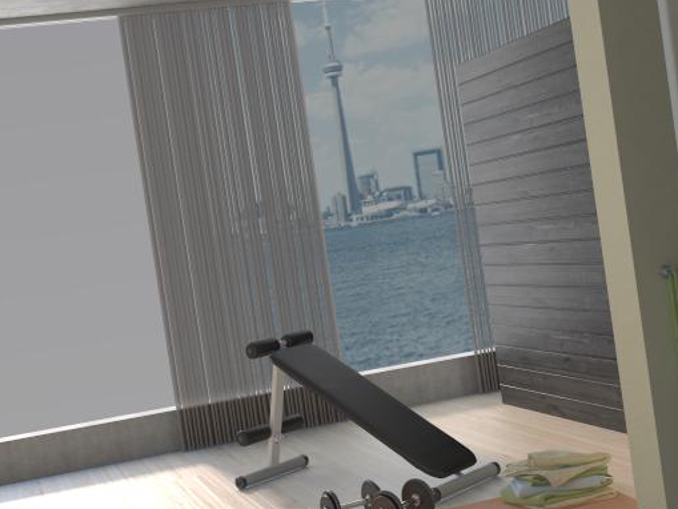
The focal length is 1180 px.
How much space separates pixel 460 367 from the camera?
7.98 m

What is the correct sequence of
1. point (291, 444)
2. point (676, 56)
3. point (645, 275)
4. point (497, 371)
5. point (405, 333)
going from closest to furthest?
point (676, 56) < point (645, 275) < point (291, 444) < point (497, 371) < point (405, 333)

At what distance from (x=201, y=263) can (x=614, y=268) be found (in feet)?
12.0

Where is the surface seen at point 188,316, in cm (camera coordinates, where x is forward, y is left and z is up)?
(735, 94, -39)

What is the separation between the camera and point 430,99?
1444 inches

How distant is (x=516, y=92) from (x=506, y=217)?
78cm

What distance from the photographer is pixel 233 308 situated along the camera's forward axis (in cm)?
745

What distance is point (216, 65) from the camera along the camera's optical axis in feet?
24.4

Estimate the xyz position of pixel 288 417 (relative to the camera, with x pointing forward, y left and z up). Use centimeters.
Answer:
(627, 27, -87)

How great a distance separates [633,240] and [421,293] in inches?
1302

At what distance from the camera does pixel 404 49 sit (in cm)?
3678

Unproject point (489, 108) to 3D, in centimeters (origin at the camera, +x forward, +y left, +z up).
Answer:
(704, -89, 87)

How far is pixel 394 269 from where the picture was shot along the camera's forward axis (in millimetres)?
37236

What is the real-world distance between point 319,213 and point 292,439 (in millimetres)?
1449

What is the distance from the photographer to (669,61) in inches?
149

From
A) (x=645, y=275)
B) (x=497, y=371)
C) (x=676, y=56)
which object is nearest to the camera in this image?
(x=676, y=56)

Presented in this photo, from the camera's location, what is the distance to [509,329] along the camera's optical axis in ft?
23.7

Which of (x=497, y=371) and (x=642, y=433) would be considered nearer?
(x=642, y=433)

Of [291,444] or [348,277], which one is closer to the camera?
[291,444]

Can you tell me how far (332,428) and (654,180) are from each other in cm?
375

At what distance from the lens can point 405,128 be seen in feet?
121

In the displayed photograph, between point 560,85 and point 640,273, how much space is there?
2.29 m

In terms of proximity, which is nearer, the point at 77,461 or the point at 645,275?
the point at 645,275
